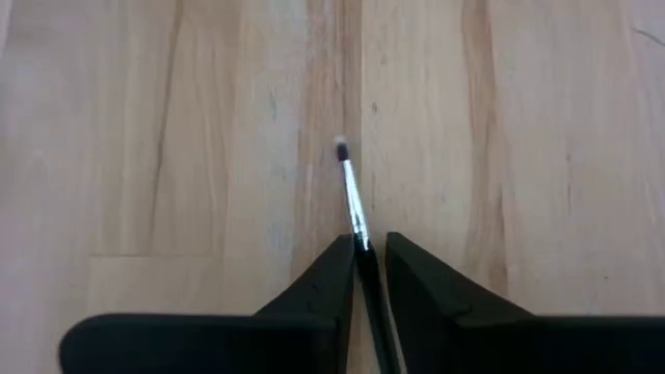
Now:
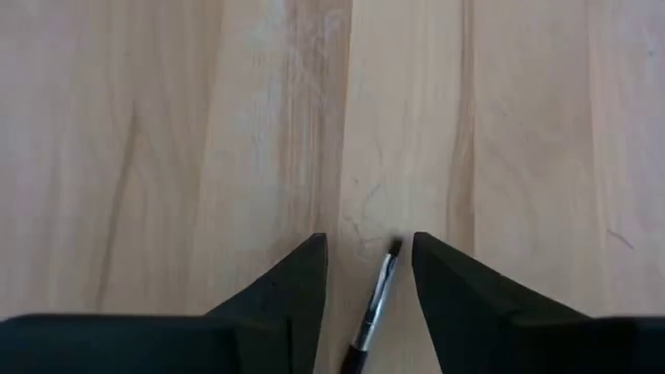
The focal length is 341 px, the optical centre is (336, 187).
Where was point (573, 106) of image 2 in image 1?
out of view
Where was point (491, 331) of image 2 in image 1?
on the gripper
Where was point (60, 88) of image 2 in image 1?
out of view
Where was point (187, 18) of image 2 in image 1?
out of view
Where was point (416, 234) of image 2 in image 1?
on the gripper
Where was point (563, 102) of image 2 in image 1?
out of view
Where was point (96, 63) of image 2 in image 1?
out of view
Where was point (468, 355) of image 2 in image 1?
on the gripper
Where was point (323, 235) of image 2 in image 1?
on the gripper
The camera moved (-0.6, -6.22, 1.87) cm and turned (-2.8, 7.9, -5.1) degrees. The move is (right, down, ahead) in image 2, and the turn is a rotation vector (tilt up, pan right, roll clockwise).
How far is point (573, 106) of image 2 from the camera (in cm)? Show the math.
Same point in image 1: out of view, so can't triangulate
Depth by eye ≈ 11.6 cm
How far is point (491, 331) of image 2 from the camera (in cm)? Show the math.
Same point in image 1: it moves with the camera, so can't triangulate
Depth by eye ≈ 6.2 cm
